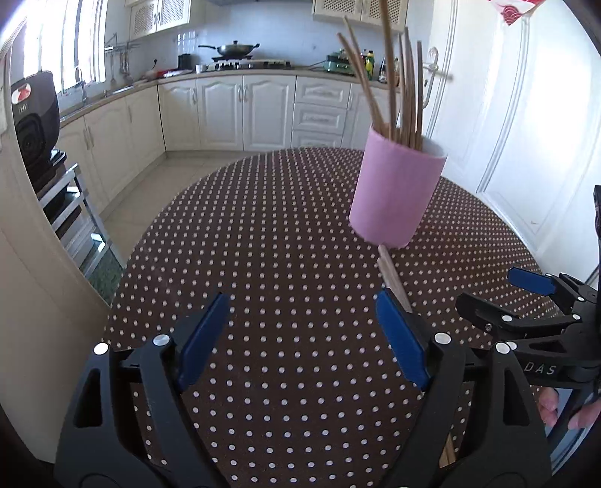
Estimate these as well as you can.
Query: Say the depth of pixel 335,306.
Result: 7.2 inches.
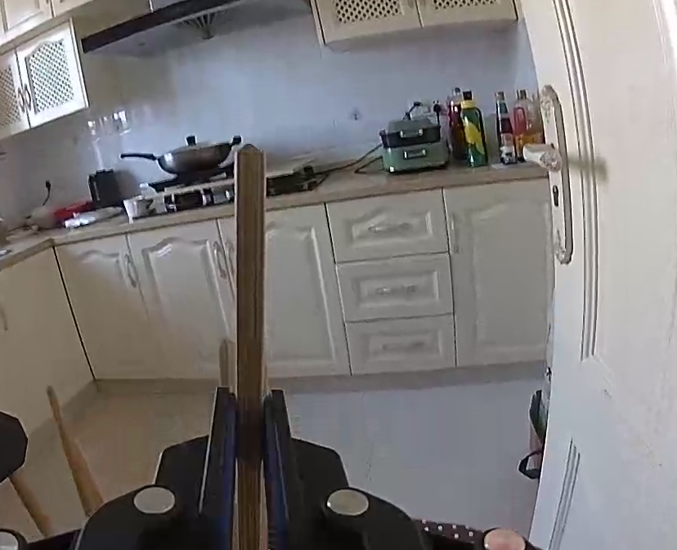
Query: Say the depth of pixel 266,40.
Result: 77.5 inches.
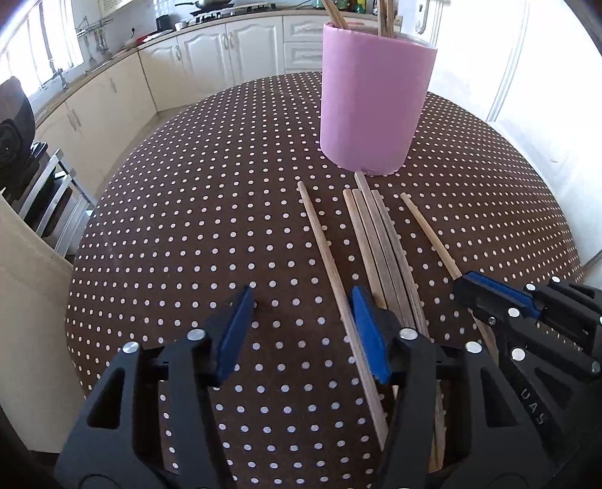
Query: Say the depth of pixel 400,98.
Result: 4.7 inches.
